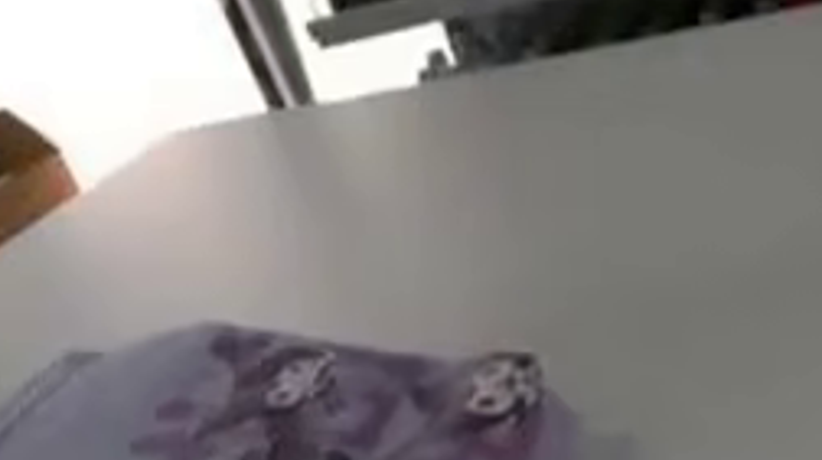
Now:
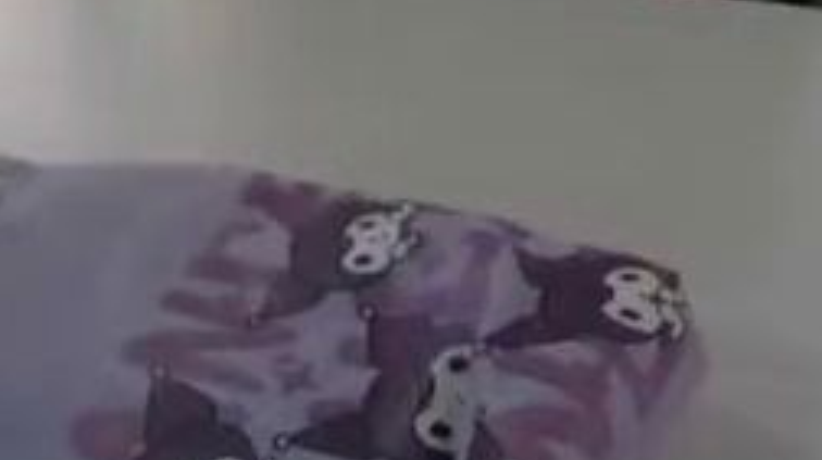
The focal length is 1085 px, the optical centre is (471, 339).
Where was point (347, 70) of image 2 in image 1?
[620, 158]
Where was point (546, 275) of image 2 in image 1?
moved
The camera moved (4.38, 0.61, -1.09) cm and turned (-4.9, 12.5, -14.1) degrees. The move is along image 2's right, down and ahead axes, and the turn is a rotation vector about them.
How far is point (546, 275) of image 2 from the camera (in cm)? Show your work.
In image 1: it moved, so can't triangulate
Depth ≈ 27.7 cm
